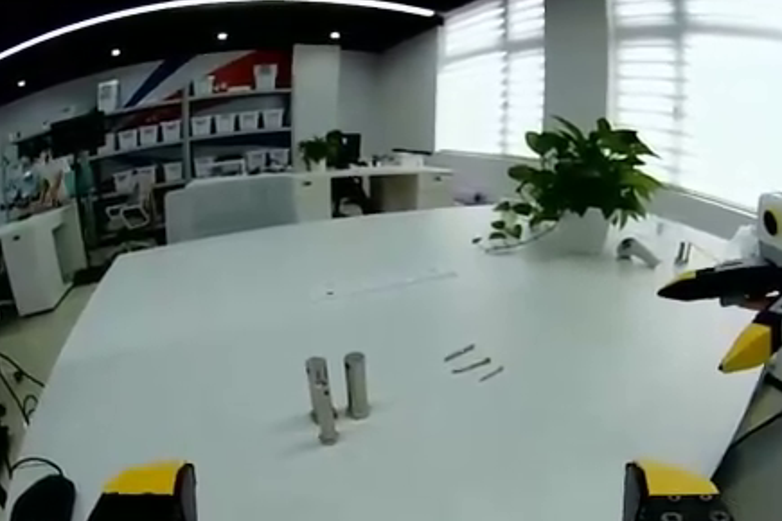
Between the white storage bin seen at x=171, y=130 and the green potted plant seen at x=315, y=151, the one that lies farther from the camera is the white storage bin.
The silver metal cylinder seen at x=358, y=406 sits 357mm from the camera.
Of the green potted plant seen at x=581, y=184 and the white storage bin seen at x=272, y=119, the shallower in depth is the green potted plant.
